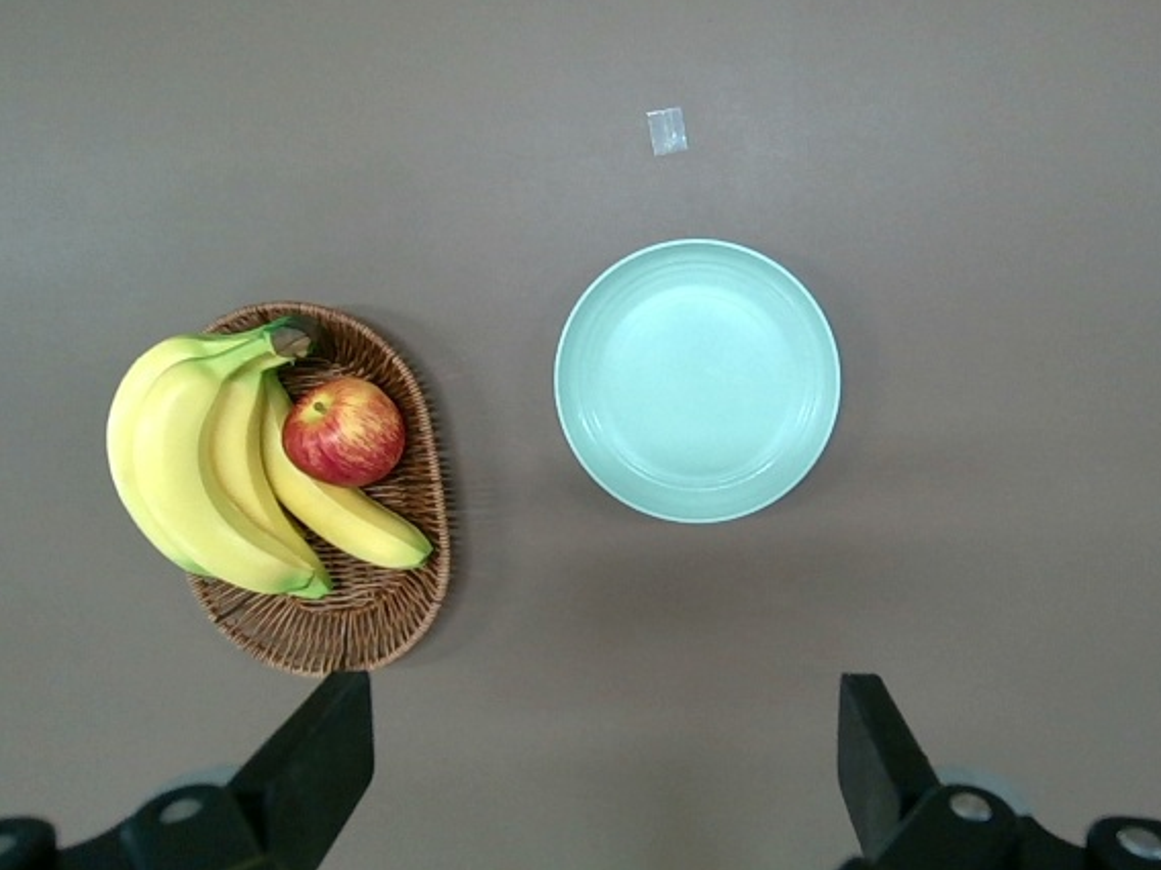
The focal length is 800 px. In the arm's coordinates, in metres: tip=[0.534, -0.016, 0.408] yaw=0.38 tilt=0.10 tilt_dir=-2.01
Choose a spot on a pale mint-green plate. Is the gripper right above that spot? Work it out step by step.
Pale mint-green plate: at (695, 382)
Going straight down, the gripper lands at: (688, 386)
Gap right in the image: about 0.005 m
Gap up in the image: about 0.002 m
Image right, in the arm's axes = (cos(yaw), sin(yaw)) = (cos(0.38), sin(0.38)) = (0.929, 0.371)
Image up, in the arm's axes = (-sin(yaw), cos(yaw)) = (-0.371, 0.929)
Move = gap right * image right + gap up * image up = 0.005 * (0.929, 0.371) + 0.002 * (-0.371, 0.929) = (0.004, 0.004) m
Target = tip + move = (0.534, -0.016) + (0.004, 0.004) = (0.538, -0.012) m
Length of the move = sqrt(0.004^2 + 0.004^2) = 0.006 m
Lined up (within 0.02 m)? 0.006 < 0.02, so yes
